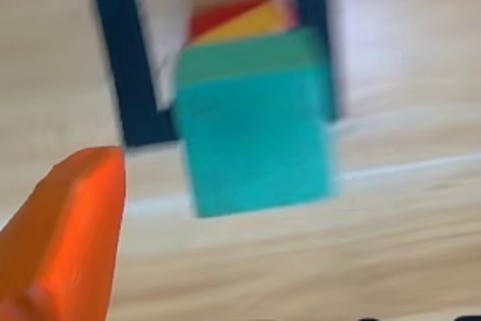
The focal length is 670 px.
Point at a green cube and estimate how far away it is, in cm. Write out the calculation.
Pixel: (254, 97)
Edge pixels: (242, 39), (270, 205)
Size in pixels = √((270 - 242)² + (205 - 39)²) = 168 px
Physical size ≈ 4.9 cm
Depth = focal length · physical size / size in pixels = 670 · 4.9 / 168 = 19.5 cm
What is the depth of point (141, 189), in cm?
32.0
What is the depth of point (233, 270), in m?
0.342
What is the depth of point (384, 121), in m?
0.319
